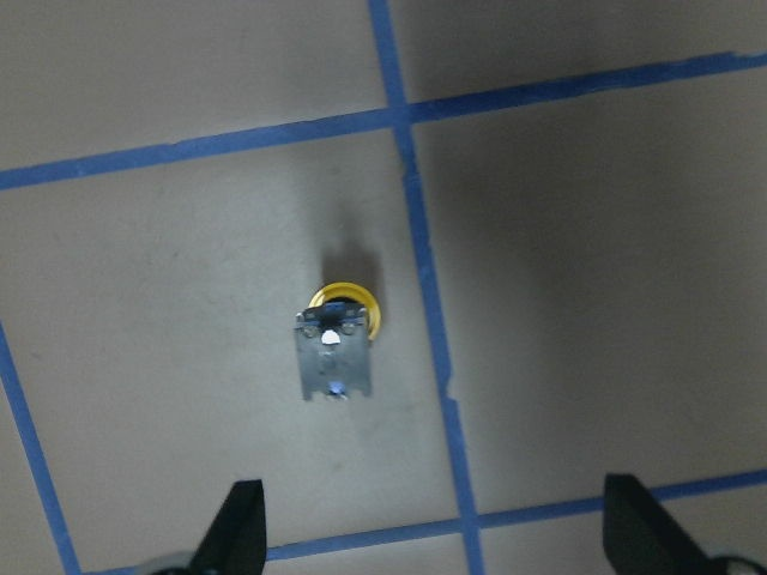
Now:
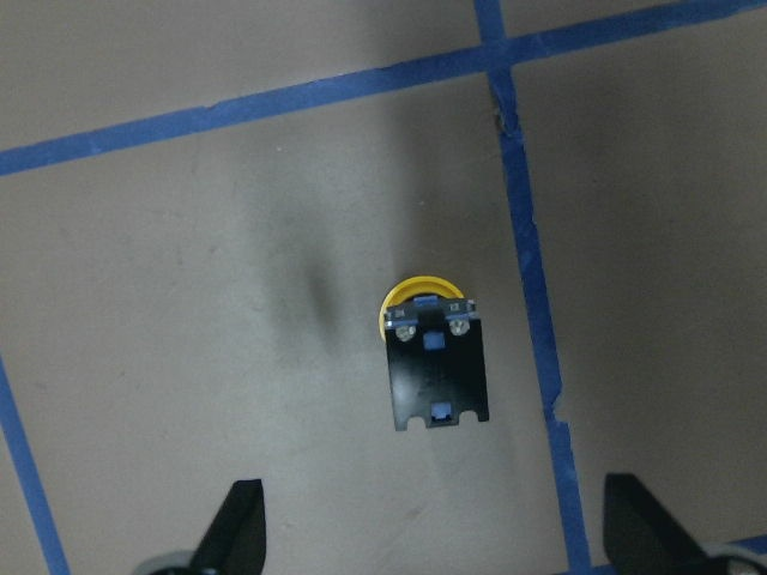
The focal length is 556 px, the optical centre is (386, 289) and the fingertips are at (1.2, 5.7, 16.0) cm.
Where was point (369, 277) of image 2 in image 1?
[300, 281]
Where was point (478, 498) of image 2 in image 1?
[392, 457]
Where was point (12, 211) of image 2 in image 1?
[18, 216]
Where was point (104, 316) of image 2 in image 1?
[90, 303]
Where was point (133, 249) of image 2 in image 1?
[112, 252]
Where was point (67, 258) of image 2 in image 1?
[62, 255]
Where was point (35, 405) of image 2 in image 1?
[32, 371]
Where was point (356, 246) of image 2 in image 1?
[290, 256]
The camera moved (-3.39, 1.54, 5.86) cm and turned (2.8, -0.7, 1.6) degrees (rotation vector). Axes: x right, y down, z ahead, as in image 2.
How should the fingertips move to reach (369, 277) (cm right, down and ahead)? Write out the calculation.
Same point in image 1: (300, 281)
Lens distortion: small
Corrected for the turn = (300, 281) rotated by (-2.8, 0.7, -1.6) degrees = (307, 310)
Disparity in x = 307 - 369 = -62 px
Pixels from centre = 307 - 386 = -79 px
Depth = (focal length * move right - pixels from centre * move ahead) / disparity = (556 * (-3.39) - (-79) * 5.86) / (-62) = (-1884.84 - (-462.94)) / (-62) = -1421.9 / (-62) = 22.9 cm
Right of the camera = (x - centre x) * depth / focal length = (369 - 386) * 22.9 / 556 = -0.7 cm
Down from the camera = (y - centre y) * depth / focal length = (277 - 289) * 22.9 / 556 = -0.5 cm
Offset = (right, down, depth) - fingertips = (-0.7, -0.5, 22.9) - (1.2, 5.7, 16.0) = (-1.9, -6.2, 6.9) cm
Between the fingers? no
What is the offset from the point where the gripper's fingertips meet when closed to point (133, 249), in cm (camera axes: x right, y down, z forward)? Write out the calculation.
Same point in image 1: (112, 252)
Lens distortion: small
Corrected for the turn = (112, 252) rotated by (-2.8, 0.7, -1.6) degrees = (120, 287)
Disparity in y = 287 - 249 = 38 px
Pixels from centre = 287 - 289 = -2 px
Depth = (focal length * move down - pixels from centre * move ahead) / disparity = (556 * 1.54 - (-2) * 5.86) / 38 = (856.24 - (-11.72)) / 38 = 867.96 / 38 = 22.8 cm
Right of the camera = (x - centre x) * depth / focal length = (133 - 386) * 22.8 / 556 = -10.4 cm
Down from the camera = (y - centre y) * depth / focal length = (249 - 289) * 22.8 / 556 = -1.6 cm
Offset = (right, down, depth) - fingertips = (-10.4, -1.6, 22.8) - (1.2, 5.7, 16.0) = (-11.6, -7.3, 6.8) cm
Between the fingers? no
